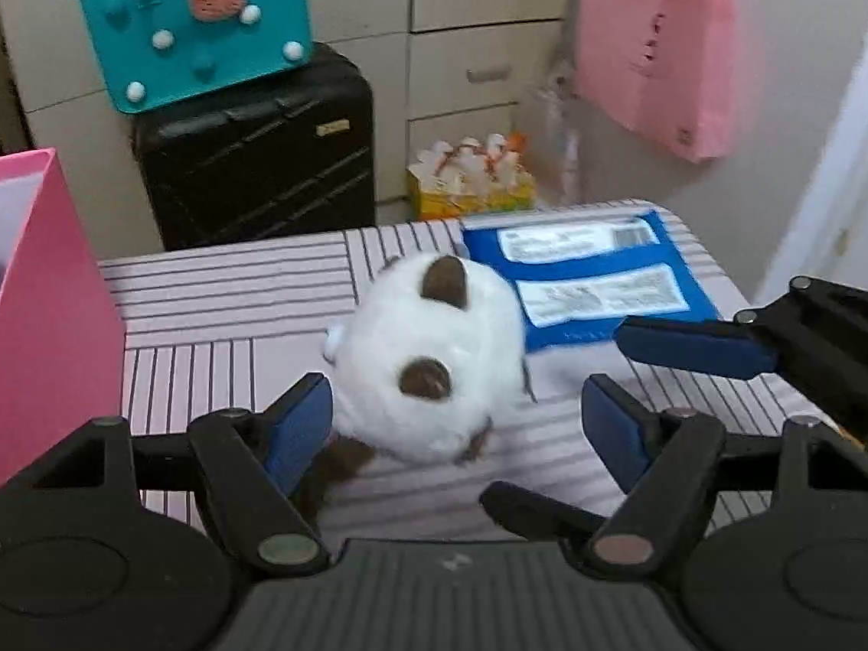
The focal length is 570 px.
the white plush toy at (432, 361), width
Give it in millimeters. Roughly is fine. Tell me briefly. Around 74 mm across.
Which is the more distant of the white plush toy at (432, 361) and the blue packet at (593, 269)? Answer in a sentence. The blue packet is farther.
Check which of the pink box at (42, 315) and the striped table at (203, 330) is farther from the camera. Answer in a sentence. I think the striped table.
